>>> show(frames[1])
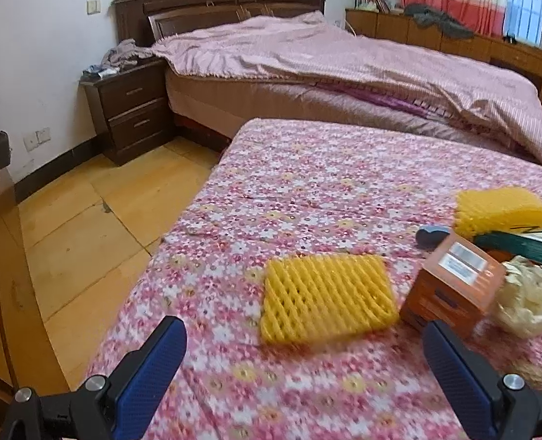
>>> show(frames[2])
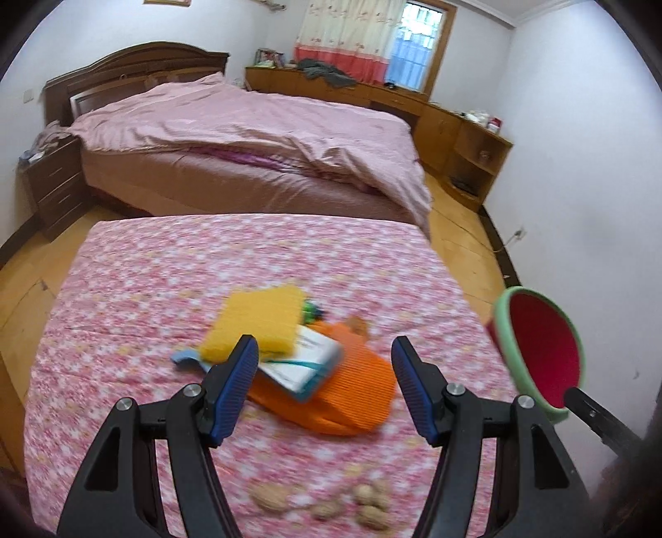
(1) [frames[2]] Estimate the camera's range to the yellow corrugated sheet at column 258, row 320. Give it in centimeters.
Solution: About 18.9 cm.
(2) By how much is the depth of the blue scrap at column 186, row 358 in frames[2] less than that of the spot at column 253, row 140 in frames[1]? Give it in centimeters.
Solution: 19.3 cm.
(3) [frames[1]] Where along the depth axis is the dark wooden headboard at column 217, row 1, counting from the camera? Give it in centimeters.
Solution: About 174.3 cm.
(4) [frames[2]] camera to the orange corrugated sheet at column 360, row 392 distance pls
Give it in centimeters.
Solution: About 17.9 cm.
